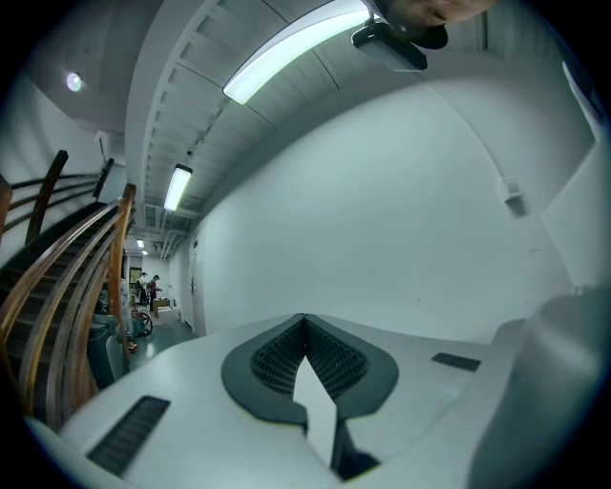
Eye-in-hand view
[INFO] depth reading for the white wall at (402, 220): 568 mm
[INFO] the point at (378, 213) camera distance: 636 mm
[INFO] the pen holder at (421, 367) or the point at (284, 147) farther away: Not in frame
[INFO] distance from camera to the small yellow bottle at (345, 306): Small yellow bottle not visible
